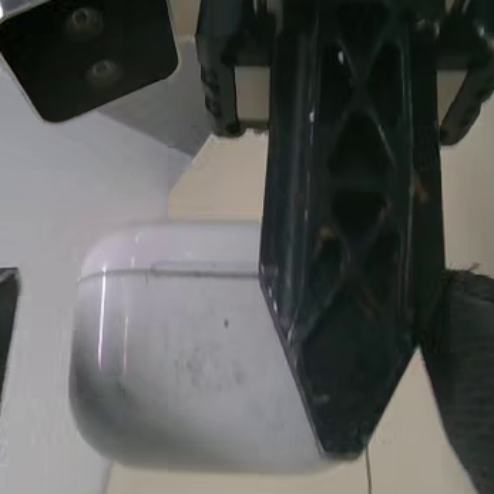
So how long's the lid located at 168,249? -> 0.028 meters.
How far is the lid located at 168,249 from me, looking through this camera? -> 0.089 meters.
